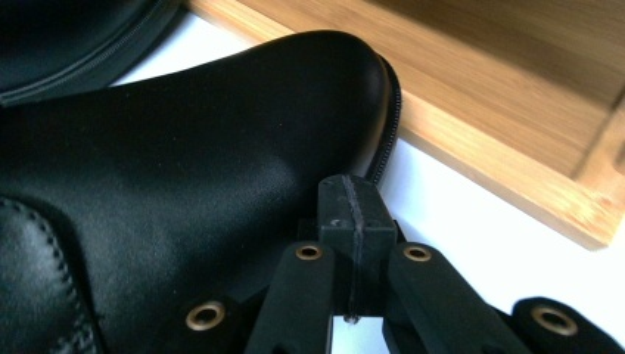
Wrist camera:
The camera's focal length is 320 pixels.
Q: checking depth order, the surface at (355,152) or the surface at (102,332) nearer the camera?
A: The surface at (102,332).
Q: As seen in the photo, which lies farther from the camera: the surface at (612,235) or the surface at (280,142)?
A: The surface at (612,235).
Q: Need the closer of the surface at (167,142) and the surface at (327,87) to the camera.
A: The surface at (167,142).
Q: distance from camera to the surface at (584,193)?
A: Around 13.1 centimetres.
Q: Tell me the distance between the surface at (102,332) and the surface at (280,142).
A: Around 6.7 centimetres.
